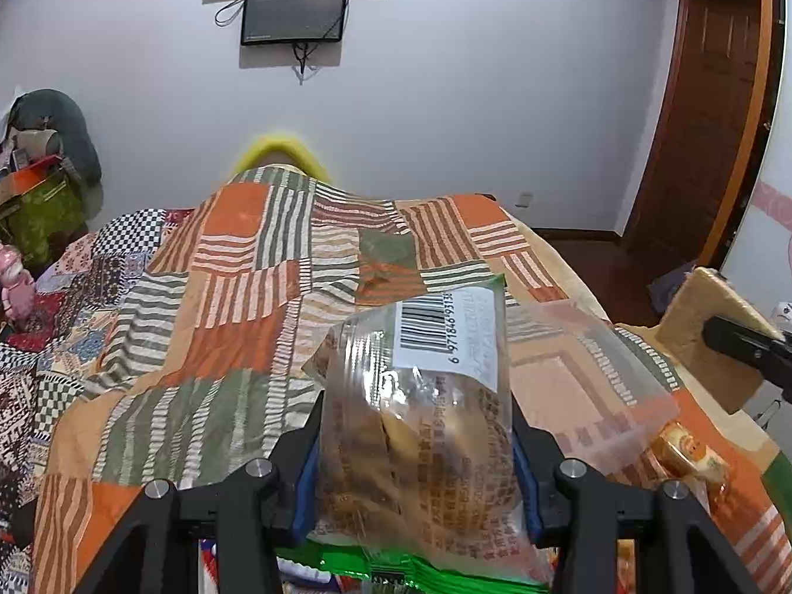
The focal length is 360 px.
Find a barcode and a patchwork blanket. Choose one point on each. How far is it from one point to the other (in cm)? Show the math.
Barcode: pixel (422, 315), depth ~ 9.7 cm
Patchwork blanket: pixel (160, 354), depth ~ 40.5 cm
Gap across the image ~ 36.4 cm
Depth gap = 40.5 - 9.7 = 30.8 cm
Distance = sqrt(gap across the image**2 + depth gap**2) = sqrt(36.4**2 + 30.8**2) = 47.7 cm
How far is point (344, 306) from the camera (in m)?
0.496
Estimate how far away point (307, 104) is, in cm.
125.3
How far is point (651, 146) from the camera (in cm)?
173.8
